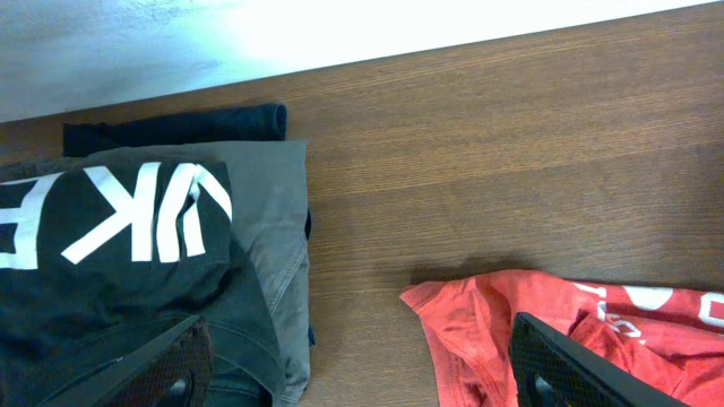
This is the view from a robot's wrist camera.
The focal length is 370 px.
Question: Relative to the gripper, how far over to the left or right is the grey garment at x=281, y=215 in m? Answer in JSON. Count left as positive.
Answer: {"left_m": 0.070}

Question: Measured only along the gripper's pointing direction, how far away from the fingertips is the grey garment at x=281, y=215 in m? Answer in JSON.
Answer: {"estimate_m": 0.208}

